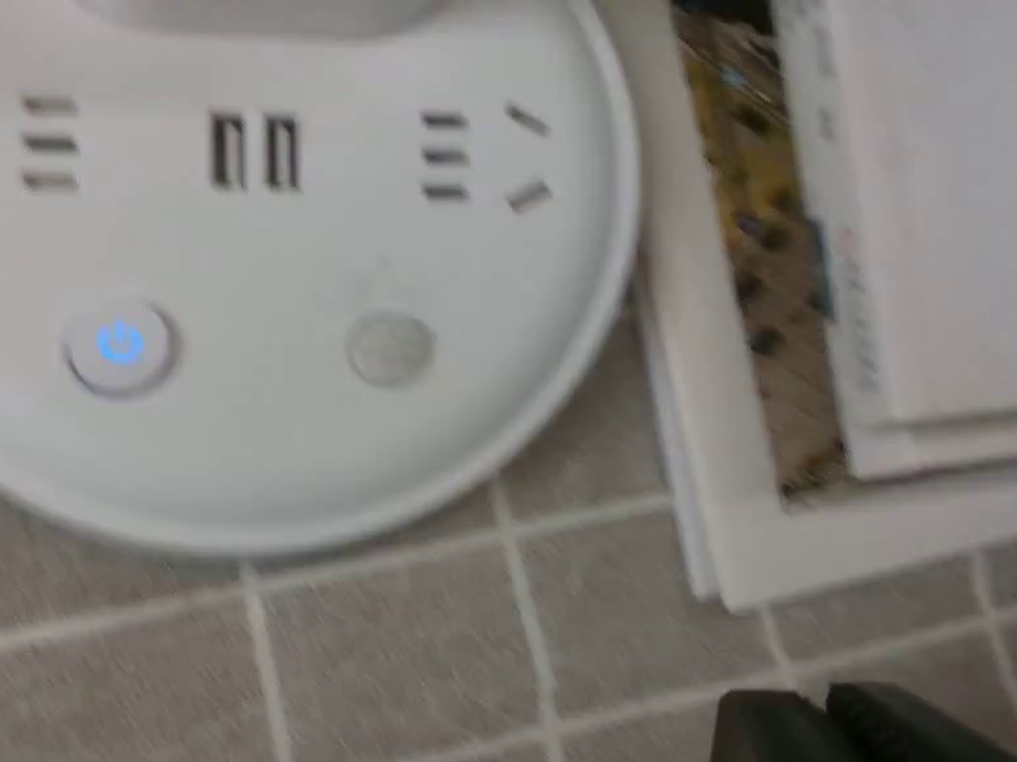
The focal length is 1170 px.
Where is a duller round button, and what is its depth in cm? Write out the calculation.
Location: (389, 349)
Edge pixels: (350, 337), (429, 363)
Apparent size = √((429 - 350)² + (363 - 337)²) = 83 px
True size ≈ 1.4 cm
Distance from the camera = focal length × true size / apparent size = 1170 × 1.4 / 83 = 19.7 cm
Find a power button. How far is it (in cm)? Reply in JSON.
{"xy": [120, 347], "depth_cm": 17.8}
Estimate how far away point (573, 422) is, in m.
0.22
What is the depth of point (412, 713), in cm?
20.8
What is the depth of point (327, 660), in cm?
20.6
